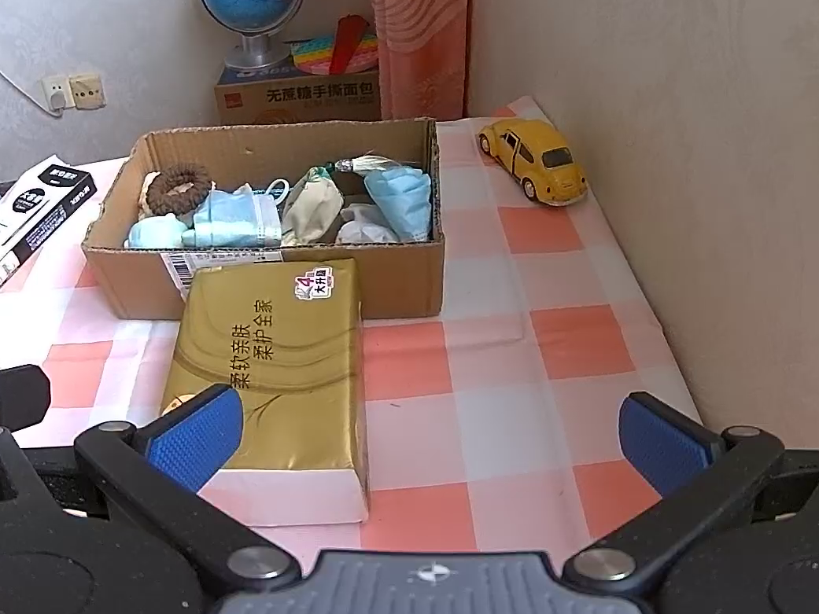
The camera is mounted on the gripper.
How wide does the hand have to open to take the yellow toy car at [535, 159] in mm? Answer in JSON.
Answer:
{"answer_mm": 54}
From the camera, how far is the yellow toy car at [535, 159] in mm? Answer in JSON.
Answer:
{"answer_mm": 448}
